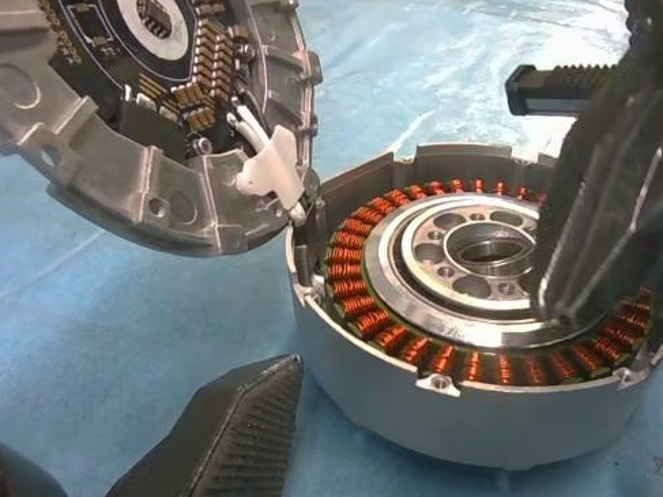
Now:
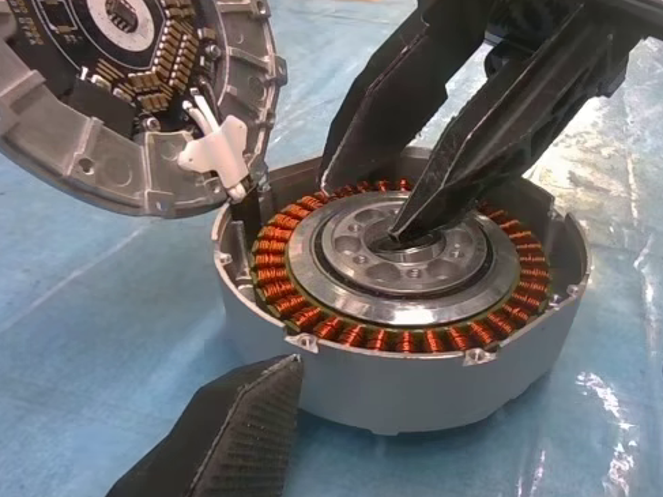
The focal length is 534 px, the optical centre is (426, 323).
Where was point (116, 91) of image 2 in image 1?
[162, 111]
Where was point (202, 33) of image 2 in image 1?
[233, 31]
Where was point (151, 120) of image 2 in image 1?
[202, 141]
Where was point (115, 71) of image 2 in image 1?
[157, 86]
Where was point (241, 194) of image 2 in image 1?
[301, 214]
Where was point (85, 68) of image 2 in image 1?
[127, 87]
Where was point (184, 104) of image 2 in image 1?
[228, 117]
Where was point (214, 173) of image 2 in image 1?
[273, 194]
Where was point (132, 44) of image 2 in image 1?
[169, 51]
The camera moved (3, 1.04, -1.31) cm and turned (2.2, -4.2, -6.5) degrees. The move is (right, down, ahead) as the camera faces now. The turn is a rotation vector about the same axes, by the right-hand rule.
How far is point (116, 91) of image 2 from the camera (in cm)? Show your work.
Same point in image 1: (162, 111)
Lens distortion: too large to triangulate
Depth by eye ≈ 10.9 cm
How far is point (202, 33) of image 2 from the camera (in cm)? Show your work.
Same point in image 1: (233, 31)
Lens distortion: too large to triangulate
Depth by eye ≈ 12.9 cm
